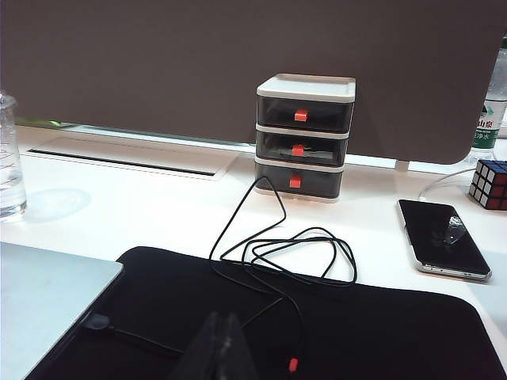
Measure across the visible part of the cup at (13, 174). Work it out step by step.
True size ≈ 15.4 cm
Edge pixels: (13, 98), (13, 220)
Size in the image = 220 − 98 = 122 px
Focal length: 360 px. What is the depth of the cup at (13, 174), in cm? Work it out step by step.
Distance = focal length × true size / size in the image = 360 × 15.4 / 122 = 45.4 cm
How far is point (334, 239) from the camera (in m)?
0.43
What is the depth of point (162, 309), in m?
0.32
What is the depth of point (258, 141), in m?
0.53
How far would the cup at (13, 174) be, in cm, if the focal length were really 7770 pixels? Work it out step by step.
Distance = focal length × true size / size in the image = 7770 × 15.4 / 122 = 980.8 cm
